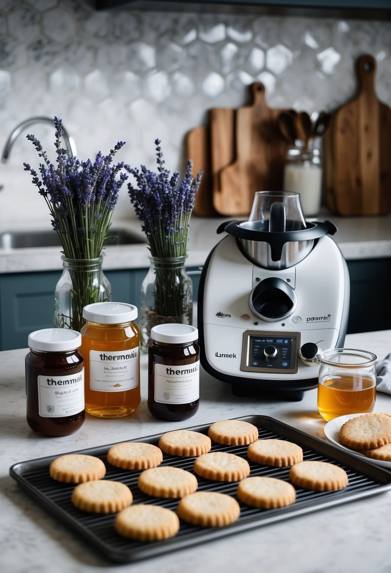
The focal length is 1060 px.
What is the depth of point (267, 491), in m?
1.336
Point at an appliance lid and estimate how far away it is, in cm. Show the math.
Pixel: (275, 236)
Edge pixels: (217, 231), (336, 232)
Apparent size = sqrt((336 - 217)**2 + (232 - 231)**2) = 119 px
True size ~ 19.2 cm
Depth = focal length * true size / apparent size = 1060 * 19.2 / 119 = 171.0 cm
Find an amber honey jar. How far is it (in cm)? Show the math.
Pixel: (111, 359)
Edge pixels: (109, 302), (112, 416)
Apparent size = sqrt((112 - 109)**2 + (416 - 302)**2) = 114 px
True size ~ 17.1 cm
Depth = focal length * true size / apparent size = 1060 * 17.1 / 114 = 159.0 cm
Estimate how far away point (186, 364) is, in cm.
156.2
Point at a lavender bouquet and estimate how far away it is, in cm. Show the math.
Pixel: (79, 218)
Edge pixels: (60, 118), (80, 328)
Apparent size = sqrt((80 - 60)**2 + (328 - 118)**2) = 211 px
True size ~ 33.4 cm
Depth = focal length * true size / apparent size = 1060 * 33.4 / 211 = 167.8 cm
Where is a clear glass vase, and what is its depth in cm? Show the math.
Pixel: (165, 296)
Edge pixels: (146, 350), (175, 257)
Apparent size = sqrt((175 - 146)**2 + (350 - 257)**2) = 97 px
True size ~ 17.1 cm
Depth = focal length * true size / apparent size = 1060 * 17.1 / 97 = 186.9 cm
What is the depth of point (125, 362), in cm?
157.6
